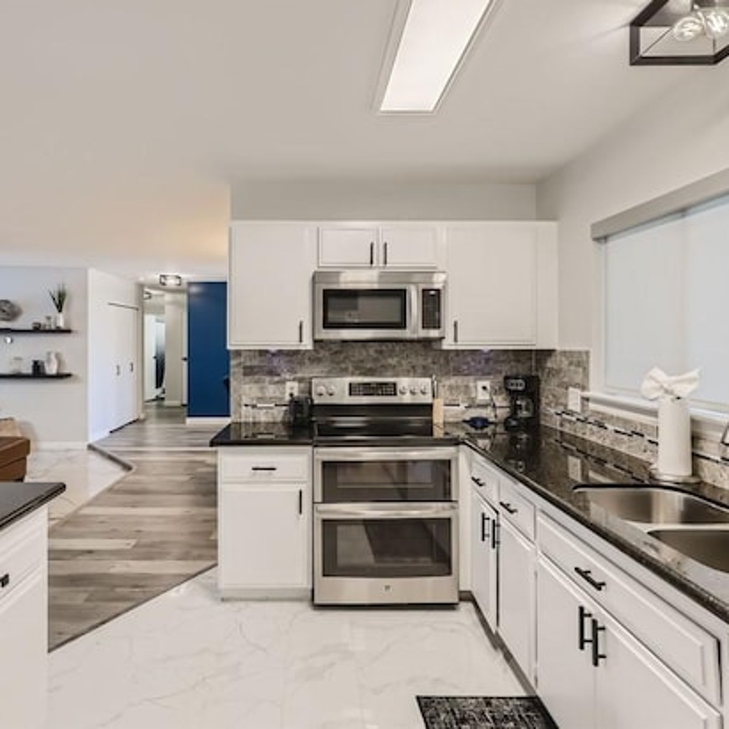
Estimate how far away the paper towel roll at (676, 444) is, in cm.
207.4
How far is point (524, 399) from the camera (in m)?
3.396
